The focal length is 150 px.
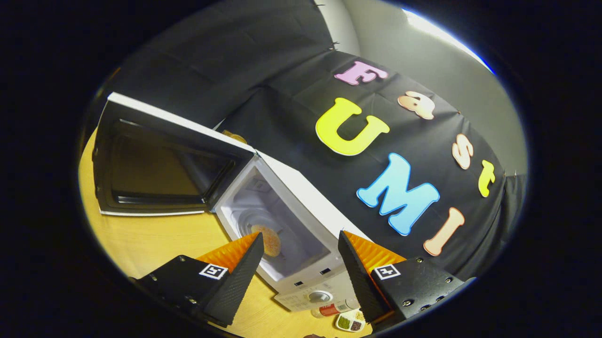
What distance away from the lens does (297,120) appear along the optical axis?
0.808 meters

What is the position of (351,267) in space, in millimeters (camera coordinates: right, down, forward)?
(38, 84, 91)

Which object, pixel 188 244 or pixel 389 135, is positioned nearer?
pixel 188 244

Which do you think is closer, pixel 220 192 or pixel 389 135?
pixel 220 192

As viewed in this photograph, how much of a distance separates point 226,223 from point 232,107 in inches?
32.78

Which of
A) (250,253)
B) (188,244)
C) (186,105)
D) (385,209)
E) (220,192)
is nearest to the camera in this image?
(250,253)

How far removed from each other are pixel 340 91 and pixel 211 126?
2.797 feet

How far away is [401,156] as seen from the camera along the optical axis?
1.996 feet

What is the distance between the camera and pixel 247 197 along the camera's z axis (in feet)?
1.504

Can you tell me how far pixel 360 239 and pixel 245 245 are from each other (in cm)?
10.2

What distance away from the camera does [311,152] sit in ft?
2.478

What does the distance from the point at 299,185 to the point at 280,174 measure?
82mm

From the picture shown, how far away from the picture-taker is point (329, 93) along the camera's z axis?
802 millimetres

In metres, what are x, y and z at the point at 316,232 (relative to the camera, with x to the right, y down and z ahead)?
(0.028, 0.124, 0.256)

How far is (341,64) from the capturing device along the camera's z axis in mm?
845

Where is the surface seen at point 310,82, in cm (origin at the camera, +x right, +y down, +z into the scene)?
(6.3, -68.9, 85.5)

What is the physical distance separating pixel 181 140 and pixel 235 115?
2.554ft

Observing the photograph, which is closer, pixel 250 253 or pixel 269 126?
pixel 250 253

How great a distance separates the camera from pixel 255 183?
0.465 m

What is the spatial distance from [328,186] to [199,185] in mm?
537

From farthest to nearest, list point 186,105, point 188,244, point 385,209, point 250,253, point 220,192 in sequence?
1. point 186,105
2. point 385,209
3. point 220,192
4. point 188,244
5. point 250,253

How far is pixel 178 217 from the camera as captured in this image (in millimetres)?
267

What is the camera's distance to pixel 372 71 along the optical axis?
2.506ft
